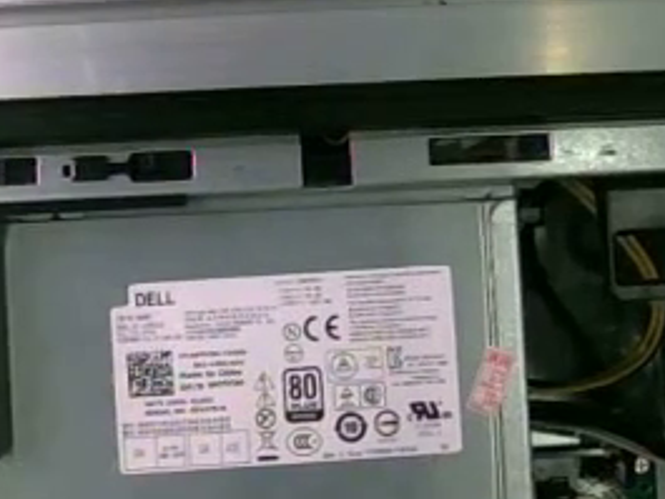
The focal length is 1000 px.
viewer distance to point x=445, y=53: 40 cm
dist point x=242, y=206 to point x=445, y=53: 20 cm
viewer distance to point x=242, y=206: 22 cm
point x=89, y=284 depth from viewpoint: 22 cm
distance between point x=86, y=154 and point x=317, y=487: 9 cm
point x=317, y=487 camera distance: 22 cm
